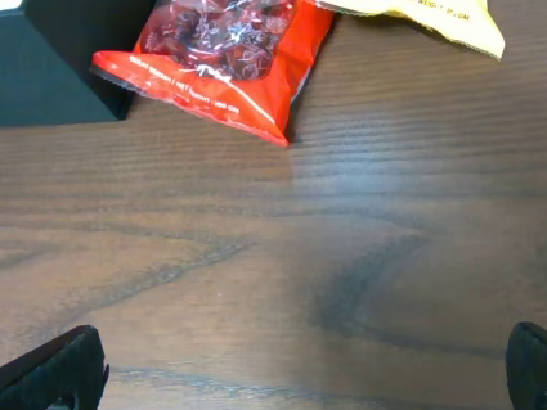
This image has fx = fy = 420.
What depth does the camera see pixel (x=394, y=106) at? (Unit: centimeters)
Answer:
21.5
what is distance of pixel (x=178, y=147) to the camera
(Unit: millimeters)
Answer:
235
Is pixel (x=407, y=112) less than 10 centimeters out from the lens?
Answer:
No.
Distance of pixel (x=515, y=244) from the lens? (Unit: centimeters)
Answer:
17.2
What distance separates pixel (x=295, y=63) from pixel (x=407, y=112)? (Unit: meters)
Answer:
0.063
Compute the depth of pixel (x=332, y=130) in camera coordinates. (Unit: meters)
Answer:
0.217
